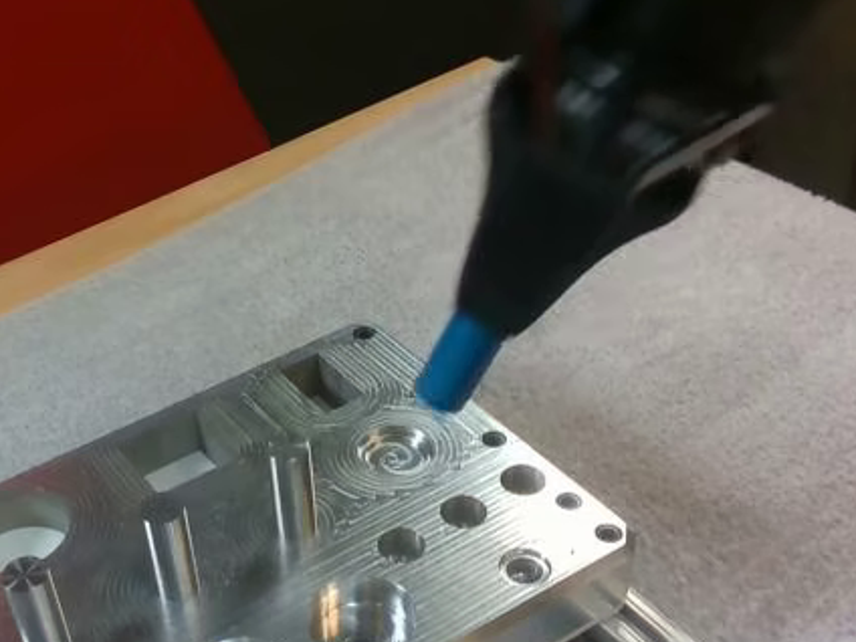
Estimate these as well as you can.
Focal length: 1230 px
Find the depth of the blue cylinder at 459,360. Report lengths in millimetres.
324
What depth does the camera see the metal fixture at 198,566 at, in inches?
18.9
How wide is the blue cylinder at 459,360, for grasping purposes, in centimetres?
1.4
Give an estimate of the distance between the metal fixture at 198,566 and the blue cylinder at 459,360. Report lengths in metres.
0.186
